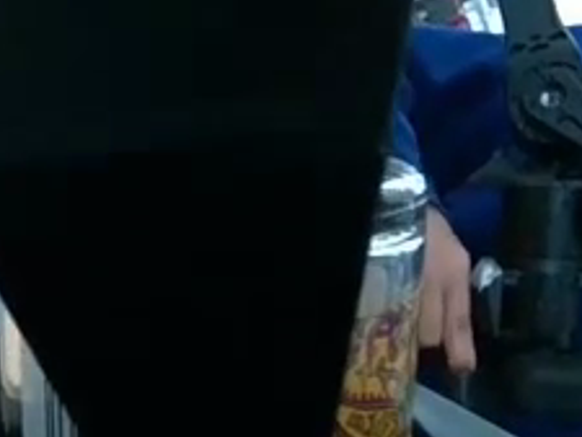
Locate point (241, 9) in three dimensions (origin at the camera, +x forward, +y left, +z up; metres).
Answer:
(0.042, 0.003, 0.010)

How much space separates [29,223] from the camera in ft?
0.154

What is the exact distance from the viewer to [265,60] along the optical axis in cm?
4.4

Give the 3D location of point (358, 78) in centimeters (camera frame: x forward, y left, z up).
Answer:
(4.4, -0.3, 0.7)

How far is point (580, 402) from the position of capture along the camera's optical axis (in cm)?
38.1

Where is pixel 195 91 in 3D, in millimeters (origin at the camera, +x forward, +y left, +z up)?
(44, 5, 7)

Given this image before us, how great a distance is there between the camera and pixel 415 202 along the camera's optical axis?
0.078 metres

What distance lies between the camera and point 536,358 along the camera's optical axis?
0.384m

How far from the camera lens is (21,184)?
0.045 m

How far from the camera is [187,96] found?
44mm

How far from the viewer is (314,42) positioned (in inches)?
1.71

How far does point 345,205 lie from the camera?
50 mm
